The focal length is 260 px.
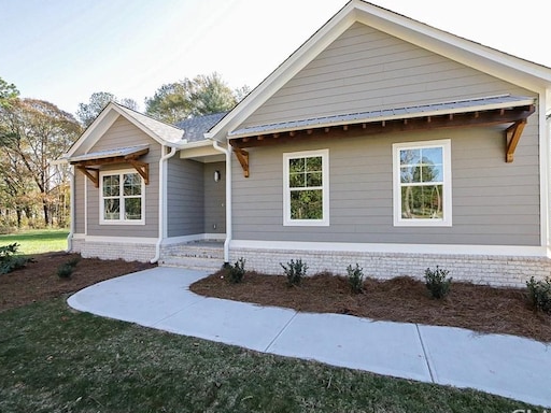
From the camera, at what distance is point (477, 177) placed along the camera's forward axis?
498cm

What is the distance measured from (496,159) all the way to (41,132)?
33.4m

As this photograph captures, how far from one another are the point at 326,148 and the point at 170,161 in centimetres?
511

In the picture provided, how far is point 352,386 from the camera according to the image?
248 centimetres

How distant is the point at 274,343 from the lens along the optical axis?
11.4 ft

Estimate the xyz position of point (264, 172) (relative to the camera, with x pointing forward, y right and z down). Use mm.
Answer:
(7024, -254, -892)

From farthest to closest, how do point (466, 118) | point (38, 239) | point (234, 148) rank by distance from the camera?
point (38, 239), point (234, 148), point (466, 118)

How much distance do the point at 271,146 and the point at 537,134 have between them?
5.62 meters

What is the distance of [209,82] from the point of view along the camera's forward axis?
24314 millimetres

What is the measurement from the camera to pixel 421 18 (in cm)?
552

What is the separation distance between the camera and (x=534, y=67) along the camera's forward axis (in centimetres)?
450

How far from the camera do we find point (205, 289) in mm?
5823

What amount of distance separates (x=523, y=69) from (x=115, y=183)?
37.3ft

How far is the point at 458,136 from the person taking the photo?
5104 millimetres

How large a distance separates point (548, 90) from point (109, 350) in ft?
28.0

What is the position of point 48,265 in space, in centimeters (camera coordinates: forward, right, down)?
(883, -691, 182)

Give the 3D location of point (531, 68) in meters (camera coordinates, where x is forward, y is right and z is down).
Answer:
(4.54, 4.83, -2.61)

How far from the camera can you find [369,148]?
5.85 metres

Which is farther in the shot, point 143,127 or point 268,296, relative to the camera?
point 143,127

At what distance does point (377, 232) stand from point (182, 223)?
6.30 metres

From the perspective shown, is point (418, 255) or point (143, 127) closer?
point (418, 255)

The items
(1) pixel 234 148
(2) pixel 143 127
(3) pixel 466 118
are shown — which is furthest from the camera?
(2) pixel 143 127

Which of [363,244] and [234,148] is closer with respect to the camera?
[363,244]
